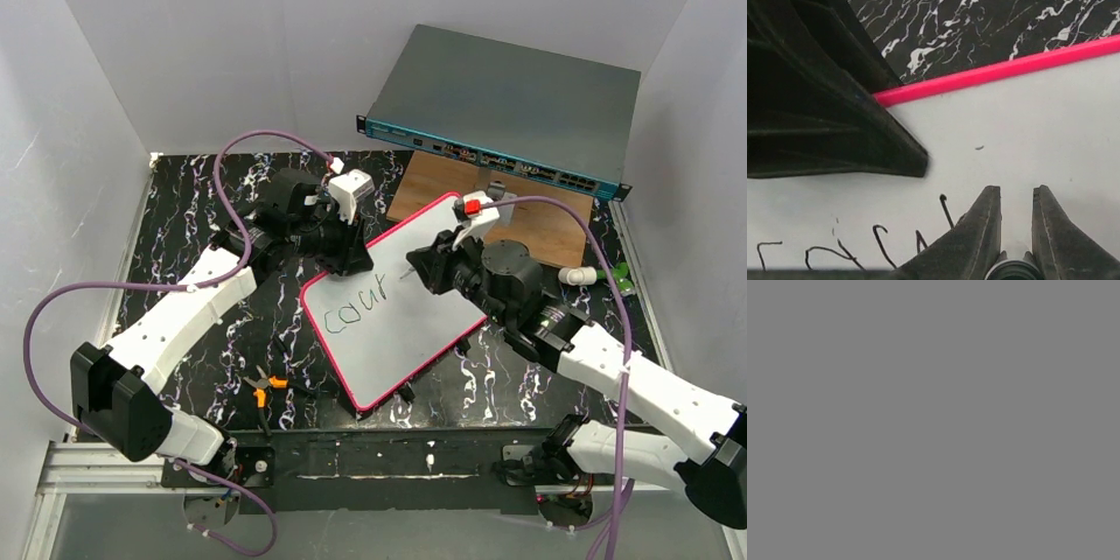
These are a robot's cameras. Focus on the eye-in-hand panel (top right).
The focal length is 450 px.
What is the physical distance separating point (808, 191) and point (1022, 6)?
396mm

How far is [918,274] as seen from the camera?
0.079 m

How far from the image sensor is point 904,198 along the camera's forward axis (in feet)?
0.720

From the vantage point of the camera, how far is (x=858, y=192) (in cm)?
22.5

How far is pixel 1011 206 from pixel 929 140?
1.92 inches

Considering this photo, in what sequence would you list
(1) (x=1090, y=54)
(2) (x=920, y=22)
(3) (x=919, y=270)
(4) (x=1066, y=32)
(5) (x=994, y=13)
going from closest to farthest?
(3) (x=919, y=270)
(1) (x=1090, y=54)
(4) (x=1066, y=32)
(5) (x=994, y=13)
(2) (x=920, y=22)

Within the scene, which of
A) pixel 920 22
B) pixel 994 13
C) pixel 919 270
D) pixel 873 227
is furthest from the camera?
pixel 920 22

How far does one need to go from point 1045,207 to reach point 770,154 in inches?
5.01

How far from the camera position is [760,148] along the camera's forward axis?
0.199 meters

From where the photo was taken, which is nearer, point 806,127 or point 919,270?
point 919,270

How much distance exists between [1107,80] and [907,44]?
0.450 m

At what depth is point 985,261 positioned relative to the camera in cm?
9.4

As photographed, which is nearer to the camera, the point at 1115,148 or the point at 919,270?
the point at 919,270

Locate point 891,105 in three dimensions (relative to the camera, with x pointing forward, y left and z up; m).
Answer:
(0.199, 0.017, 0.015)

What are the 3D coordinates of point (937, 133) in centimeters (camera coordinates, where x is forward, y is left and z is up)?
(20.0, -0.2, 0.3)

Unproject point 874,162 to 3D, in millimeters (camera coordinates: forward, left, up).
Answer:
(203, 25, -10)

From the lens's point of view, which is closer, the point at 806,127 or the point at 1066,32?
the point at 806,127

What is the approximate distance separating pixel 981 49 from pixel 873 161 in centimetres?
36.1

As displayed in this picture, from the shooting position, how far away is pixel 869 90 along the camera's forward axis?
20.2 cm

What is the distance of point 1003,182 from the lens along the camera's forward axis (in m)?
0.201

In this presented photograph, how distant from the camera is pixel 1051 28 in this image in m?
0.500

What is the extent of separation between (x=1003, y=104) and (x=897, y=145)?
48 mm

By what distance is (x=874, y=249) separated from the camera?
237mm
